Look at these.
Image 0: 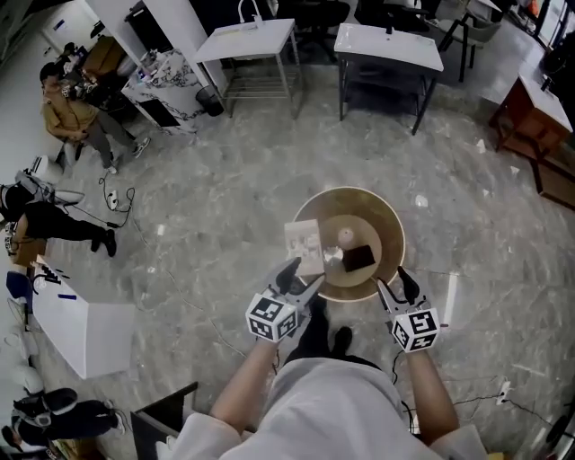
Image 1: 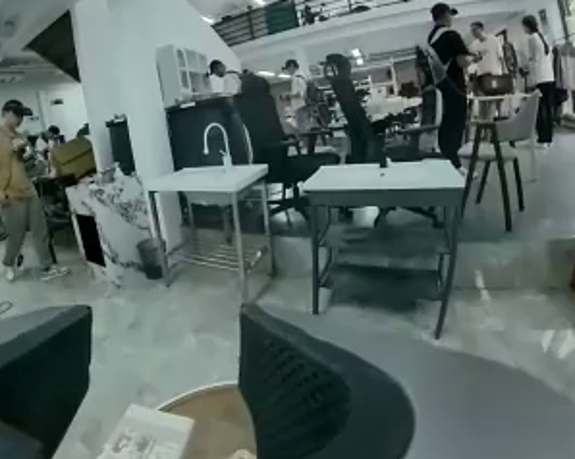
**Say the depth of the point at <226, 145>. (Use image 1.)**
1.93 m

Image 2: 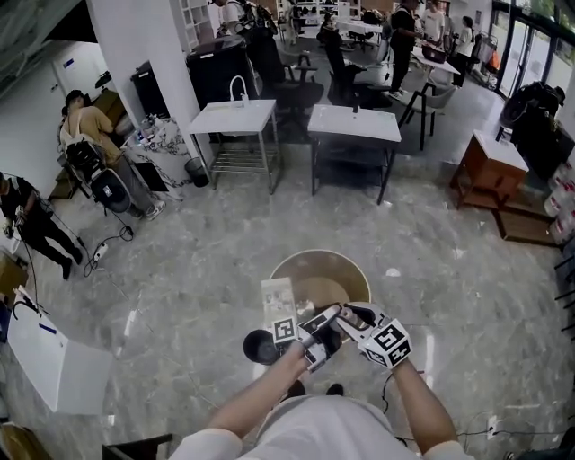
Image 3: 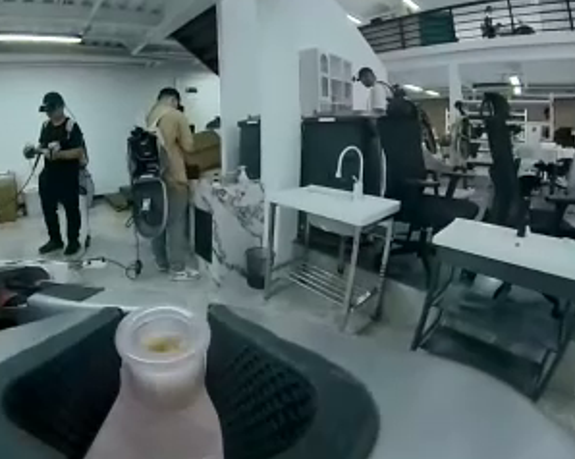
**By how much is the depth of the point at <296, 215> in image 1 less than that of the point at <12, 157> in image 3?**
0.67 m

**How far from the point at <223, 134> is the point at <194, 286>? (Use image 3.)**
1.63 m

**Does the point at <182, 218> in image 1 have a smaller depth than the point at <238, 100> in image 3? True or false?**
true

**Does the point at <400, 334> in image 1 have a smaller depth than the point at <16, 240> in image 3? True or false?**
true

